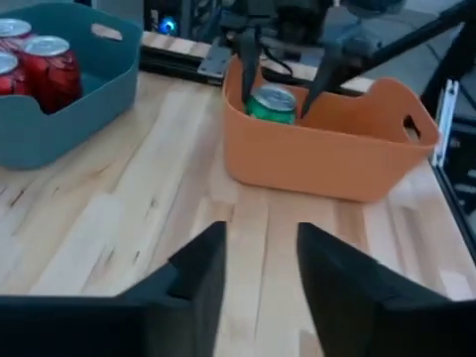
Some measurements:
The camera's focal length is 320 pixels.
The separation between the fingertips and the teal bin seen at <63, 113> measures 0.379 m.
